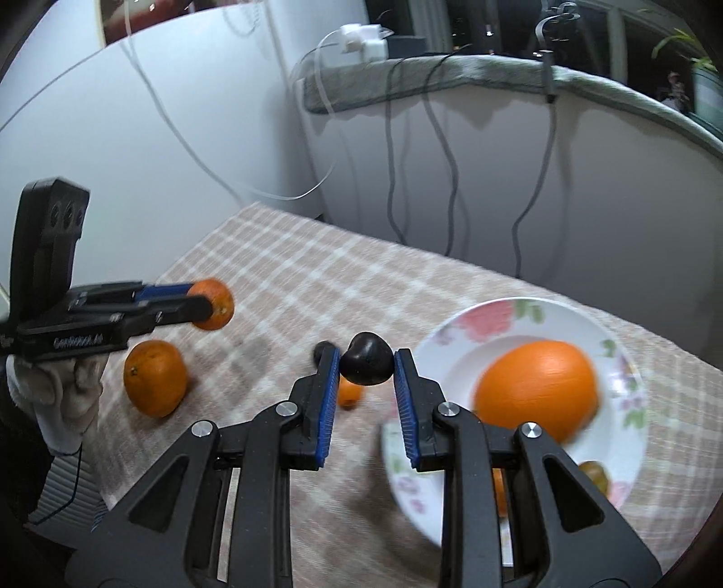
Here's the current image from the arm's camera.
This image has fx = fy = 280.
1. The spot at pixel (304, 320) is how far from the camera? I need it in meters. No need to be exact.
Roughly 0.25 m.
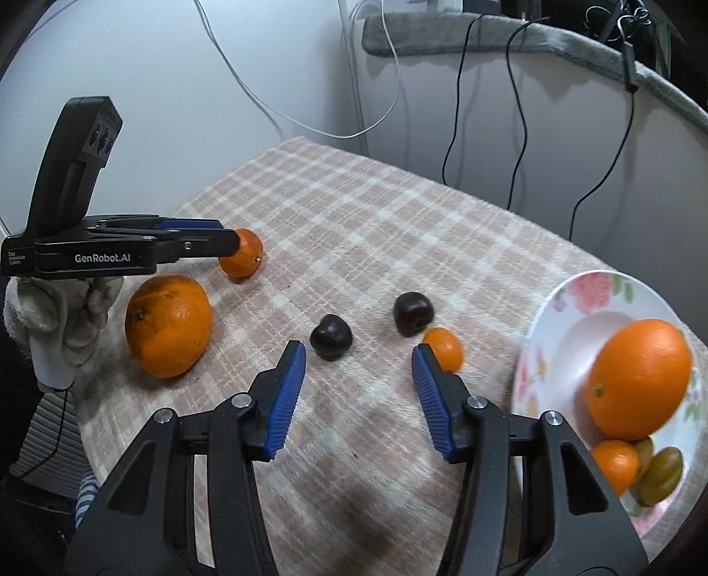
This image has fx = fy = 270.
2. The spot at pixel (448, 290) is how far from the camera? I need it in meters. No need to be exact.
Roughly 0.18 m.
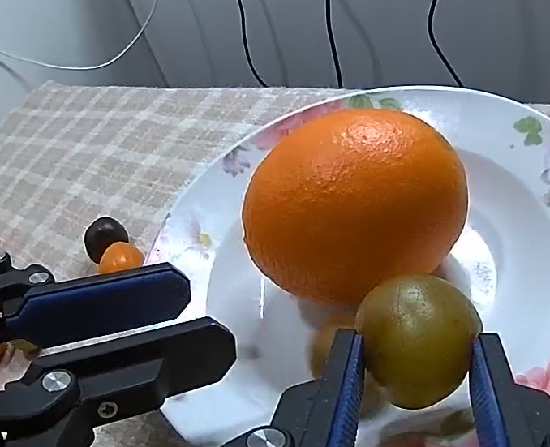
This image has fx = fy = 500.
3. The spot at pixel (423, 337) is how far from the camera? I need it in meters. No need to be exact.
Roughly 0.11 m.
